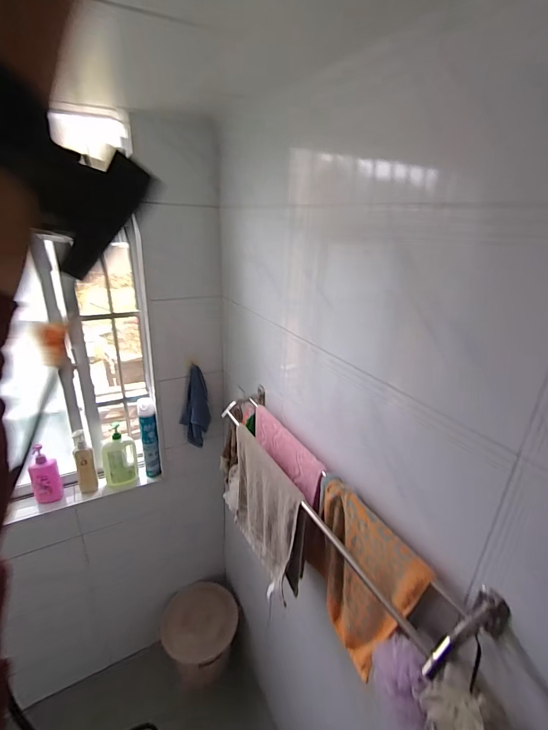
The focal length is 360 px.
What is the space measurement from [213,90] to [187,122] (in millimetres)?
114

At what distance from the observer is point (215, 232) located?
49.40 inches

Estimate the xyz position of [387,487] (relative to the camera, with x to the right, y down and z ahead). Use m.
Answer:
(0.221, 0.240, 0.696)

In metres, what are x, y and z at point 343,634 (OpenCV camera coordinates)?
(0.156, 0.603, 0.795)

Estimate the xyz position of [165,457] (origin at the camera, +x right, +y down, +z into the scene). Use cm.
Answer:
(-45.7, 39.1, 150.5)

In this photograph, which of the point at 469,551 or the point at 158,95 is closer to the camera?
the point at 469,551

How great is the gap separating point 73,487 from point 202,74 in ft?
4.91

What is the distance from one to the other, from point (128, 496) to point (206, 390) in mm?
613

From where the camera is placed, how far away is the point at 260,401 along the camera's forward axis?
1.14 m

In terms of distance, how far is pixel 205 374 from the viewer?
1416mm

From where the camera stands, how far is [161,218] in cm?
117.8

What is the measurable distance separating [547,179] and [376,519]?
58.0cm

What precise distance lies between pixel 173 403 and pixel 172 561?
2.777 ft

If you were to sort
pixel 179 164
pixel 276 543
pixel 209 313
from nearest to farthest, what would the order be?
pixel 276 543 < pixel 179 164 < pixel 209 313

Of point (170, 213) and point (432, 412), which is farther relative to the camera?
point (170, 213)

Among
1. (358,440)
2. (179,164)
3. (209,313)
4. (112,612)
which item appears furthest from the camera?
(112,612)

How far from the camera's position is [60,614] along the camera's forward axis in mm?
1419

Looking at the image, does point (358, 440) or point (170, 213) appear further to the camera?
point (170, 213)

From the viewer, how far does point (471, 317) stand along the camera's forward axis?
510 millimetres

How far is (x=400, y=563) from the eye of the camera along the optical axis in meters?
0.61

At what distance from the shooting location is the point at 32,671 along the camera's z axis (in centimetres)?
134.7

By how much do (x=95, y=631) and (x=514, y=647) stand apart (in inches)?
64.93

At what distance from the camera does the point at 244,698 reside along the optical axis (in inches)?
64.06
